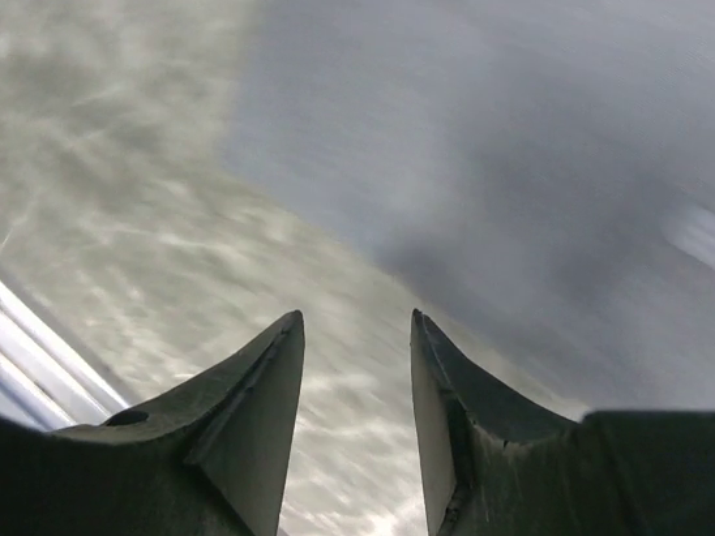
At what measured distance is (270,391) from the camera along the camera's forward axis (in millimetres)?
104

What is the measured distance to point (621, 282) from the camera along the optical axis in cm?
16.7

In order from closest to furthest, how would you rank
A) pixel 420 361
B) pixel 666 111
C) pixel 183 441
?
1. pixel 183 441
2. pixel 420 361
3. pixel 666 111

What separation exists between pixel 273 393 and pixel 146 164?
0.451 feet

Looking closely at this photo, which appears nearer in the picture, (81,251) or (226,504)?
(226,504)

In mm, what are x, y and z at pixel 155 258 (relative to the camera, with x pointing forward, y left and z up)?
(227, 88, 4)

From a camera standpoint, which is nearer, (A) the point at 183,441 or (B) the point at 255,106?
(A) the point at 183,441

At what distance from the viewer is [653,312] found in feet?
0.552

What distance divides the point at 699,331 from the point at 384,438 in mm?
133

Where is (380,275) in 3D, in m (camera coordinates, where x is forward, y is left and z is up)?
(0.195, -0.009, -0.003)

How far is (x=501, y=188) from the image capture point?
0.167 meters

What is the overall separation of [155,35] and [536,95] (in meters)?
0.132

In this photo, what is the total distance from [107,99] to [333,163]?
0.094m

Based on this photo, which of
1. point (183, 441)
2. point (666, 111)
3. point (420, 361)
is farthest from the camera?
point (666, 111)

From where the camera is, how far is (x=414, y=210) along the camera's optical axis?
0.180 m

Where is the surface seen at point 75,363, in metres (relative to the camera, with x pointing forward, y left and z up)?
(0.276, 0.150, -0.051)

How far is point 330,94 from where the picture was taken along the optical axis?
171 mm

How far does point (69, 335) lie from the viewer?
268 mm

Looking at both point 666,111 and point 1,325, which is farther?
point 1,325

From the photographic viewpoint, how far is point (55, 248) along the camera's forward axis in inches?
9.61

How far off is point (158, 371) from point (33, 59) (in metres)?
0.147

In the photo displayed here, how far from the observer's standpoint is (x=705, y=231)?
0.152m
